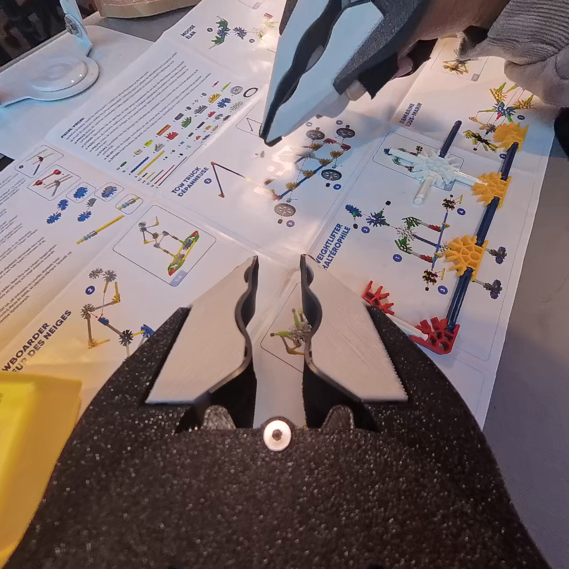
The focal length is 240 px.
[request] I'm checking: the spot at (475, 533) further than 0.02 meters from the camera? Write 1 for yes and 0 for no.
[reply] 1
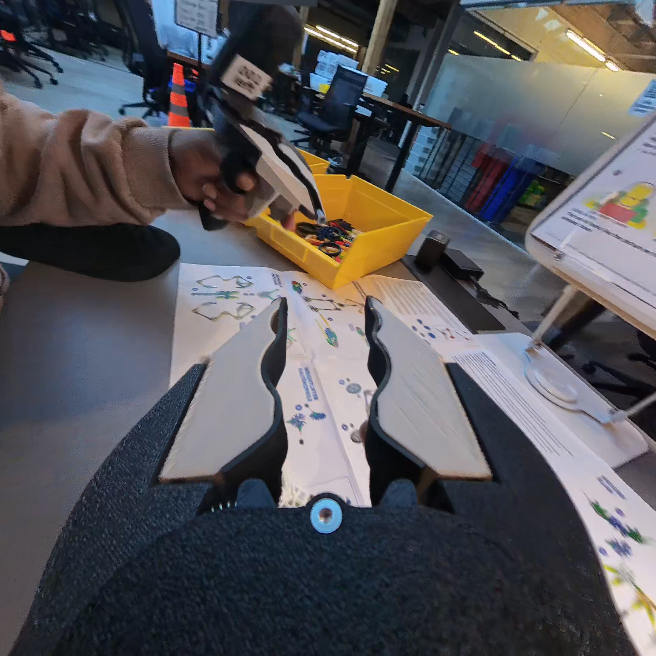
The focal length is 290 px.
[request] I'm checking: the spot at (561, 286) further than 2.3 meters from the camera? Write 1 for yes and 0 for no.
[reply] 1
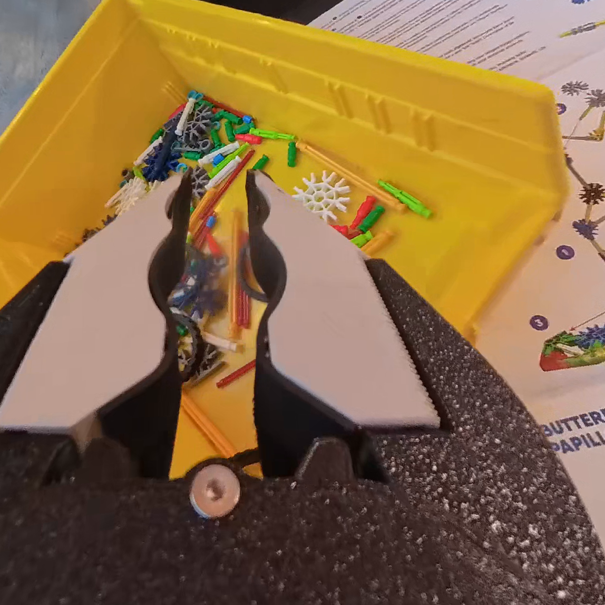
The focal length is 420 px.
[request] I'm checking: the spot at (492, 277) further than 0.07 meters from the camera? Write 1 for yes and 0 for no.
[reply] 1
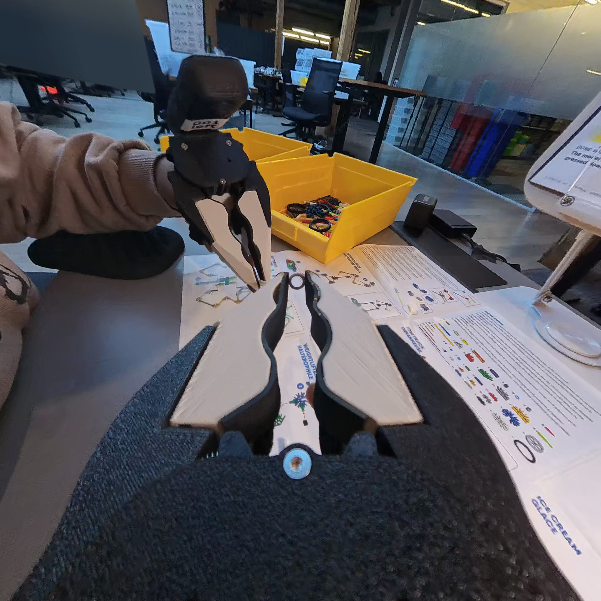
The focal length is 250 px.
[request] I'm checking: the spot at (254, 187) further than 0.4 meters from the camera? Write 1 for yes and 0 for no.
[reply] 0
